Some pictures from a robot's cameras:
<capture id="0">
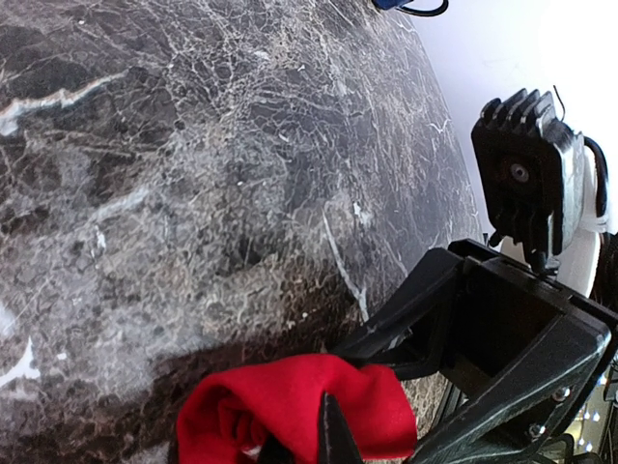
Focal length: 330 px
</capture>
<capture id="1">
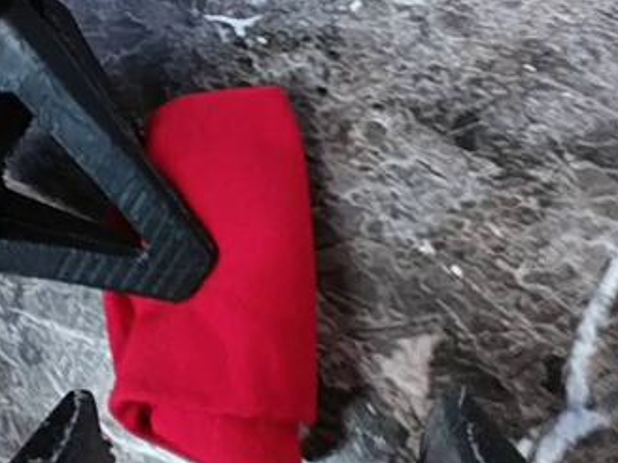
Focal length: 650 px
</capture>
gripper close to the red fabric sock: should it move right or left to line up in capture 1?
Left.
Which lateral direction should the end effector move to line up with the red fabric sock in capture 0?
Left.
